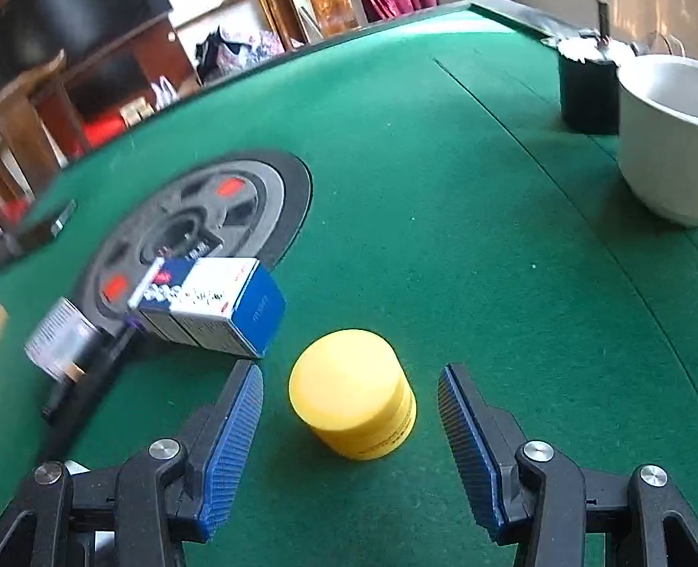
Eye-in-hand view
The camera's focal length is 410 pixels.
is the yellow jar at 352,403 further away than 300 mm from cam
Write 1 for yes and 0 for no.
0

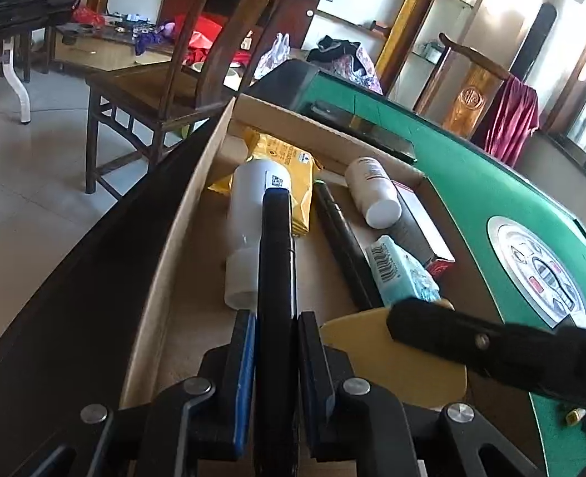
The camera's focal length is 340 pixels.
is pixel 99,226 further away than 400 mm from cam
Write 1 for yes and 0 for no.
0

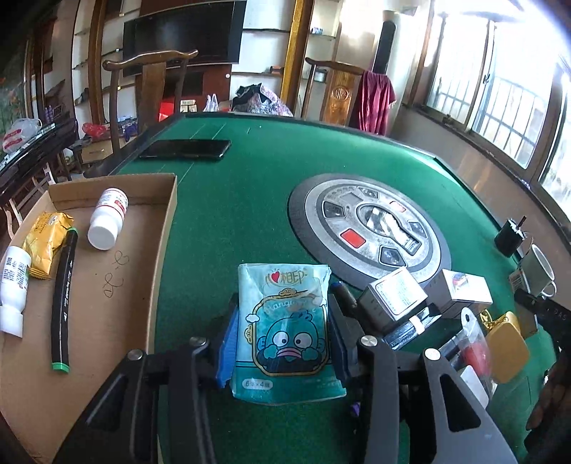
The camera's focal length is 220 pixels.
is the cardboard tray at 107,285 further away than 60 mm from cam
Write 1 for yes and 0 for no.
1

